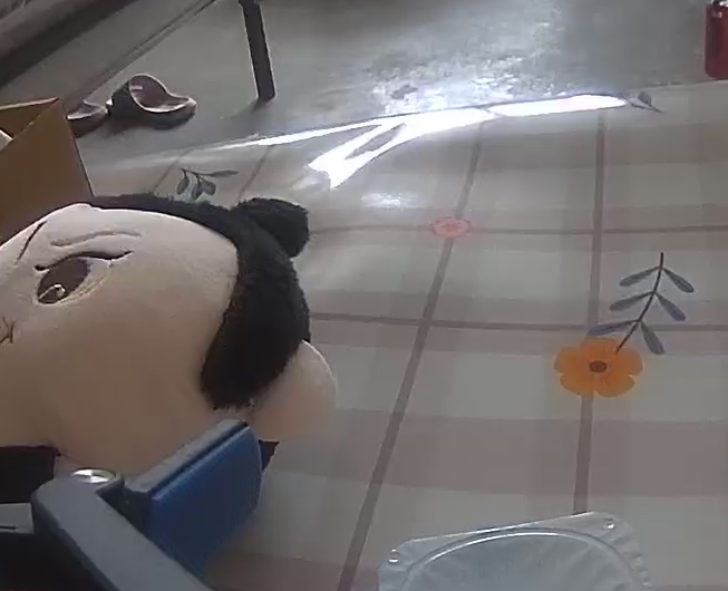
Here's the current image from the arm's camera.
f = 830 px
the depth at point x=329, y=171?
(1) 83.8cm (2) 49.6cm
(2)
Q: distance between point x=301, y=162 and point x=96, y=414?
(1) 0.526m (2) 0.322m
(2)
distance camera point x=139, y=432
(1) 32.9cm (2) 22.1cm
(2)
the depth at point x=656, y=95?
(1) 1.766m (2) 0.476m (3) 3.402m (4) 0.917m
(2)
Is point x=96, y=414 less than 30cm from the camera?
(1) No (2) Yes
(2)
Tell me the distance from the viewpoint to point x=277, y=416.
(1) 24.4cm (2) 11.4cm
(1)
